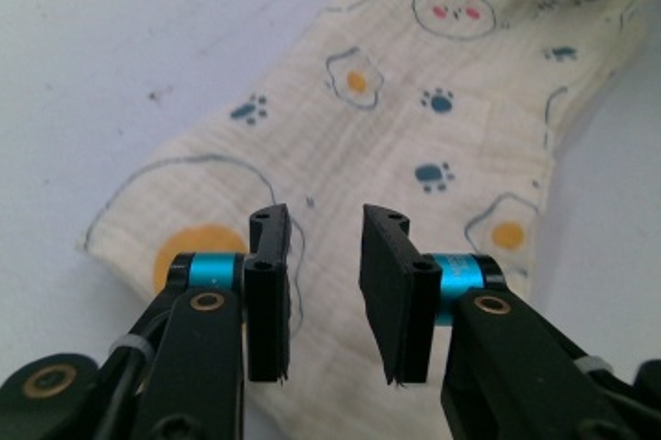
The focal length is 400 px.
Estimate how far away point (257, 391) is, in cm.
12.5
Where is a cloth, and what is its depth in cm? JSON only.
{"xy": [408, 114], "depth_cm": 18.5}
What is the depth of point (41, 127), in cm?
19.0
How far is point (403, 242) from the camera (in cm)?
8.3
